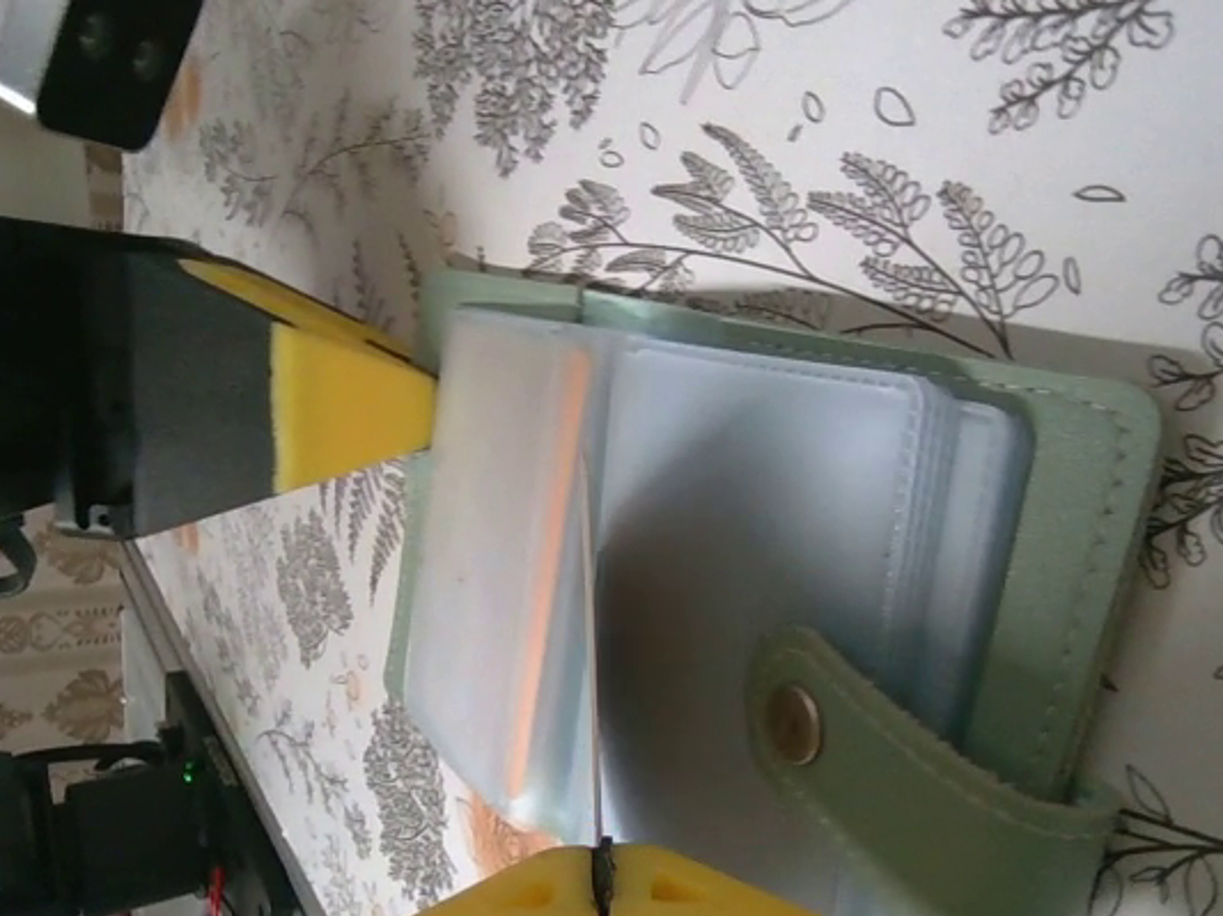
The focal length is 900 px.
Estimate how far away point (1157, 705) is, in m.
0.089
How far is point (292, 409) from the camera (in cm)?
18.2
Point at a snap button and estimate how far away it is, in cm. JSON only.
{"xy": [795, 726], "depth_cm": 11.0}
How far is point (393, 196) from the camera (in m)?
0.226
